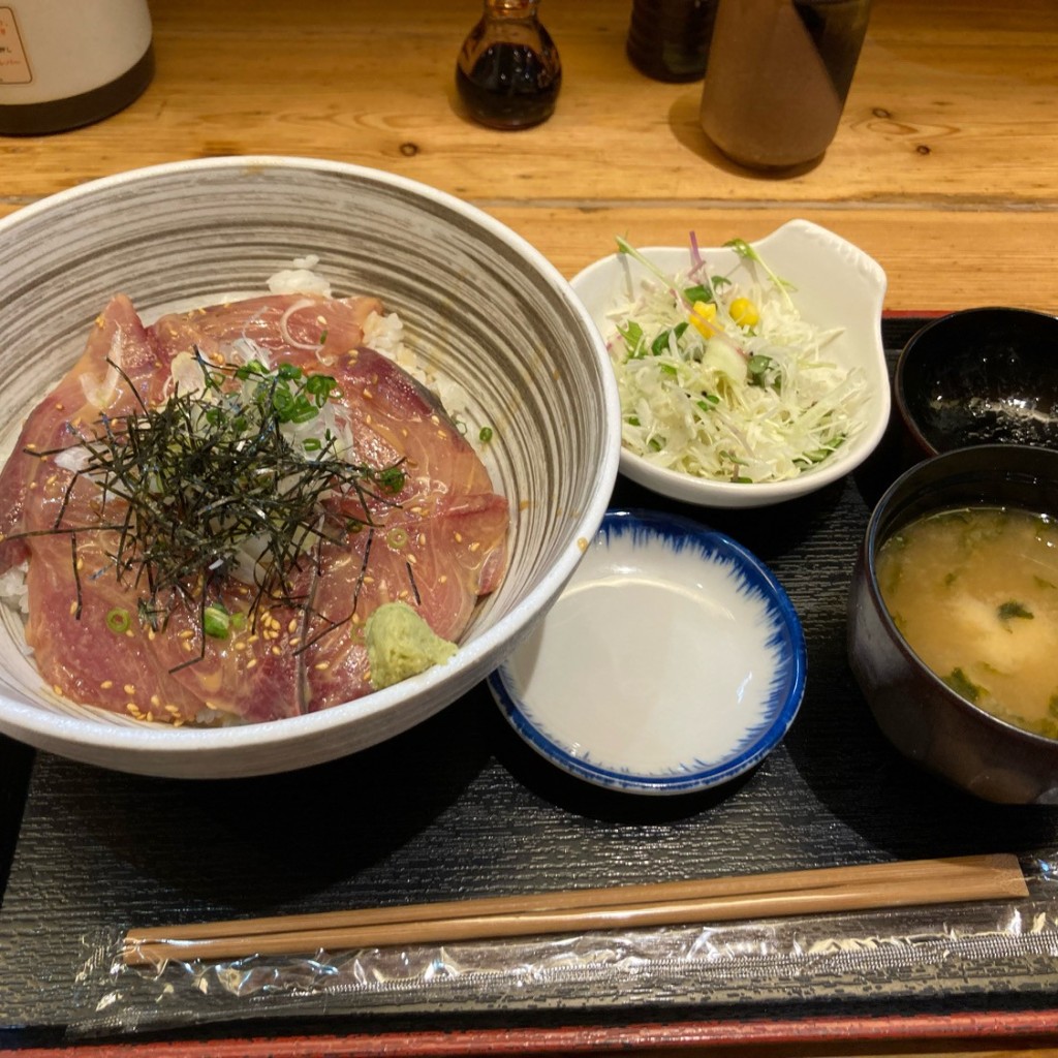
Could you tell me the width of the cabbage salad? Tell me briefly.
Somewhere near 7.4cm.
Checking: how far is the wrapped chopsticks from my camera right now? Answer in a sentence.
That's 30.2cm.
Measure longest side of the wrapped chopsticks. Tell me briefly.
Roughly 19.7cm at its longest.
